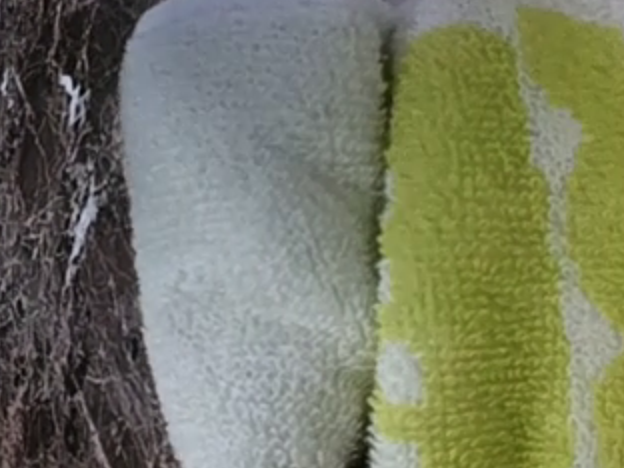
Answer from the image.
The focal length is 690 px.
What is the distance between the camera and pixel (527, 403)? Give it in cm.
About 7 centimeters
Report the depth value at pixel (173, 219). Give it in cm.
About 9 centimeters
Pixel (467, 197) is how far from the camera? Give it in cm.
About 8 centimeters
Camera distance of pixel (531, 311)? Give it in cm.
About 8 centimeters
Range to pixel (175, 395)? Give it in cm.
About 9 centimeters
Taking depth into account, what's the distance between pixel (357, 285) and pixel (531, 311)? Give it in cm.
About 2 centimeters
